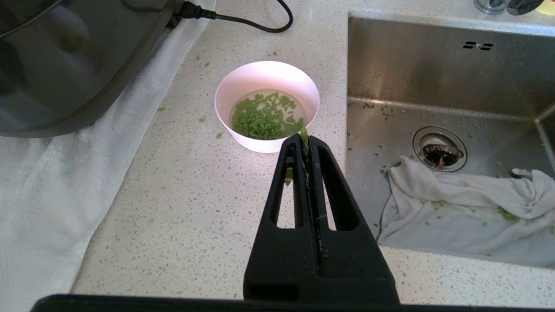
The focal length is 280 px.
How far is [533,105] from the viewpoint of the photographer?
0.610 metres

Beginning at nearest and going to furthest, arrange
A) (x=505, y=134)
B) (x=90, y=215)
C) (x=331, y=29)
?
1. (x=90, y=215)
2. (x=331, y=29)
3. (x=505, y=134)

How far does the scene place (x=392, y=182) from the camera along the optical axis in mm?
552

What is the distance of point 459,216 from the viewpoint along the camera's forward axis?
0.522 meters

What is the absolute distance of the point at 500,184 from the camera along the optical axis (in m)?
0.550

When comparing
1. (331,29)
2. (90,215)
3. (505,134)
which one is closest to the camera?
(90,215)

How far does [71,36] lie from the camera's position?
0.747ft

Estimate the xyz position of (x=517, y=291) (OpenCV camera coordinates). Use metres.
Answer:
(0.230, 0.131, 0.264)

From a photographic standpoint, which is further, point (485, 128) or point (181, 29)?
point (485, 128)

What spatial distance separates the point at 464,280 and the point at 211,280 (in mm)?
246

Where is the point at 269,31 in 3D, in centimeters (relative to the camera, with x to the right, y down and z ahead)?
(-1.4, -19.3, 43.4)

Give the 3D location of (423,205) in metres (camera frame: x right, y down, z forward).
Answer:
(0.275, 0.094, 0.524)

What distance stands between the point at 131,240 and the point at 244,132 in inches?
6.69

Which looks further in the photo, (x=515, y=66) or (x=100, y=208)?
(x=515, y=66)

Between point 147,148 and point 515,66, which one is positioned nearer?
point 147,148

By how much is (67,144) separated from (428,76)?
635 millimetres

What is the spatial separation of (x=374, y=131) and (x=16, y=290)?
0.611 m

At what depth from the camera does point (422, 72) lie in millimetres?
566

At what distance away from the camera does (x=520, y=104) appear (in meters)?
0.608

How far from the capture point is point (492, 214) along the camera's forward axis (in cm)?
53.0

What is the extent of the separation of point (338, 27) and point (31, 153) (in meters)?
0.462

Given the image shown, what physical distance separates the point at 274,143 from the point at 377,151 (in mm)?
357

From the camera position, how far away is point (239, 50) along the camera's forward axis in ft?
1.373
